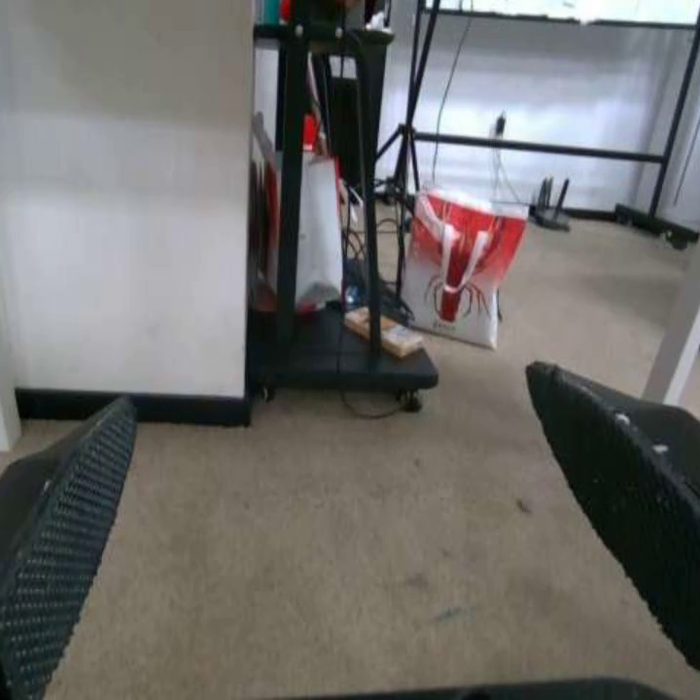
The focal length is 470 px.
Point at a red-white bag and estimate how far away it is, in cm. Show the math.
Position in the image: (465, 239)
Edge pixels: (408, 253), (503, 276)
Size in pixels = √((503 - 408)² + (276 - 253)²) = 98 px
True size ≈ 25.6 cm
Depth = focal length · true size / size in pixels = 470 · 25.6 / 98 = 122.8 cm
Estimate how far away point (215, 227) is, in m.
0.823
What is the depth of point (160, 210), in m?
0.807
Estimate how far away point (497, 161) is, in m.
2.832
